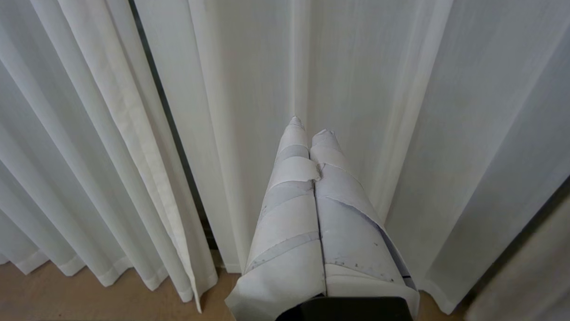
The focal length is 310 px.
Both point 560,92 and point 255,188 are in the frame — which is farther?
point 255,188

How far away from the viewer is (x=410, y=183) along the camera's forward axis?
819 mm

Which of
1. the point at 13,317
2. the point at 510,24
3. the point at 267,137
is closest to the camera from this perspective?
the point at 510,24

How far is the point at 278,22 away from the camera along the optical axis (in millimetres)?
565

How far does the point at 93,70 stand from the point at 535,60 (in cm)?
81.9

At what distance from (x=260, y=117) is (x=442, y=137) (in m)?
0.428

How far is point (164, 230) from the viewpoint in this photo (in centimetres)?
88.4

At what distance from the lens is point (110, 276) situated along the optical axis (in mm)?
1153

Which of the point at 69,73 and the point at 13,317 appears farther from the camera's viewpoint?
the point at 13,317

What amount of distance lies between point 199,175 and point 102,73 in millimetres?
380

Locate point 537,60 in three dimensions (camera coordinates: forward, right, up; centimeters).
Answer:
(54.9, 45.9, 18.2)

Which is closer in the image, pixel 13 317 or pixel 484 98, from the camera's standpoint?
pixel 484 98

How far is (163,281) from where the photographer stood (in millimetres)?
1185

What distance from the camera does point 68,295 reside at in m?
1.158

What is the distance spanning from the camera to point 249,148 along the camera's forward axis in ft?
2.496

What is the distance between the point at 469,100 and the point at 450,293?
740mm

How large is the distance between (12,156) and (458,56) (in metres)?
1.093

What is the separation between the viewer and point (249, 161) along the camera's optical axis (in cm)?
78.4

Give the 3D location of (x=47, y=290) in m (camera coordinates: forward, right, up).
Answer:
(1.177, -0.955, -0.521)

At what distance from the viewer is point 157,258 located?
3.585 ft

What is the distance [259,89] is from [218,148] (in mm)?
163

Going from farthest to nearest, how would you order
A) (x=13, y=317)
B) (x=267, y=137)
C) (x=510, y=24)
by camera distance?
1. (x=13, y=317)
2. (x=267, y=137)
3. (x=510, y=24)

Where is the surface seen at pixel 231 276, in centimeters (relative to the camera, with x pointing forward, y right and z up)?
(120.6, -21.6, -46.9)
